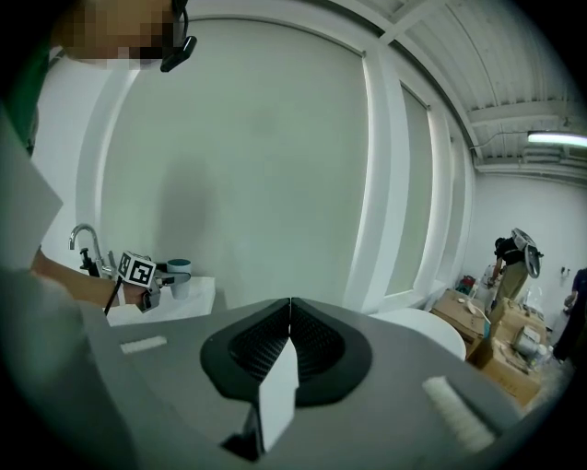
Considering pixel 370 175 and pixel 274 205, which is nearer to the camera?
pixel 274 205

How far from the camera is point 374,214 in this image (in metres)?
0.744

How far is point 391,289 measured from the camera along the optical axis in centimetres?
105.2

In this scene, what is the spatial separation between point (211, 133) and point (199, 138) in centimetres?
5.7

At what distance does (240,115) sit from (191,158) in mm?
295

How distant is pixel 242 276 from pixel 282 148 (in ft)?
2.057

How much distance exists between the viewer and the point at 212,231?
0.555 metres

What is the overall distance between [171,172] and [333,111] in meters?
0.877

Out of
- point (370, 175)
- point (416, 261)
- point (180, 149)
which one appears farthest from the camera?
point (416, 261)

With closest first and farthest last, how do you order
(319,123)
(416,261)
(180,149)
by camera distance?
(180,149), (319,123), (416,261)

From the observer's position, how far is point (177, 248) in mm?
514

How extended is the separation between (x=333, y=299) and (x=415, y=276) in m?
1.095

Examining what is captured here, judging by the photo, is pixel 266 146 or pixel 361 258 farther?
pixel 361 258

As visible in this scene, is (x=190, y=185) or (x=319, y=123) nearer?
(x=190, y=185)

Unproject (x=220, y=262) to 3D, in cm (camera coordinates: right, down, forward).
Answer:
(-33.2, 12.5, 58.9)

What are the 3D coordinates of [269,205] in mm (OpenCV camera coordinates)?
(-108, -130, 612)

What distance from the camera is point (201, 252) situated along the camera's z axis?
0.553m

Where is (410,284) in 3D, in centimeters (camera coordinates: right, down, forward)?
(122.8, 52.3, 117.2)

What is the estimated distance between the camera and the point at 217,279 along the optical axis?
1.975 feet

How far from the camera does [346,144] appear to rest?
26.49 inches

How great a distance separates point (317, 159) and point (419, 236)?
121.9 centimetres

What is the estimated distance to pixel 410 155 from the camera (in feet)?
2.774

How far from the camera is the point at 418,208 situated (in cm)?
98.1
